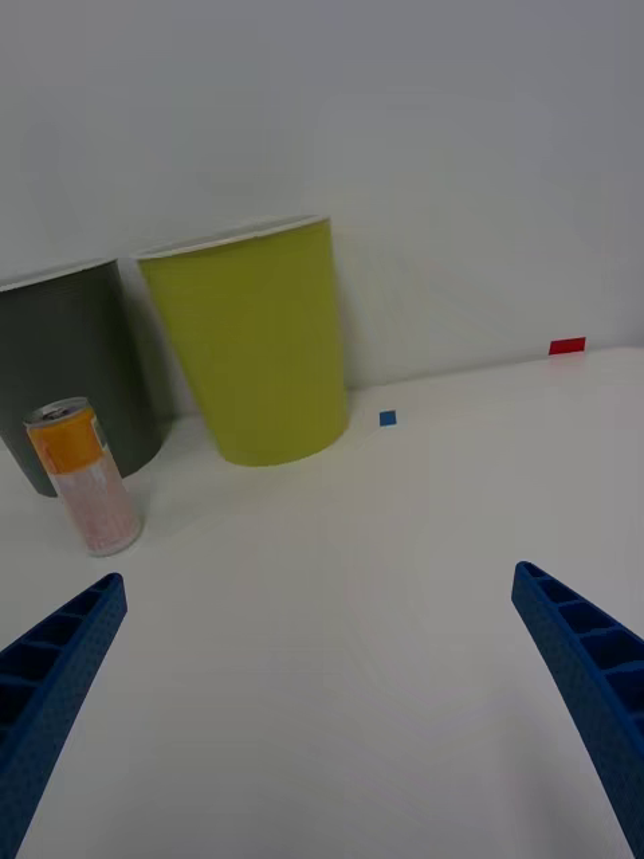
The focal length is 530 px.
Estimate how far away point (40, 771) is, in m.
0.103
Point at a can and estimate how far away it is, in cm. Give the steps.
Pixel: (70, 443)
Edge pixels: (51, 404), (123, 548)
Size in the image = sqrt((123 - 51)**2 + (548 - 404)**2) = 161 px
Actual size ~ 13.8 cm
Distance from the camera = focal length * actual size / size in the image = 530 * 13.8 / 161 = 45.4 cm
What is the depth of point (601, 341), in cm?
67.3
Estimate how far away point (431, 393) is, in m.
0.647
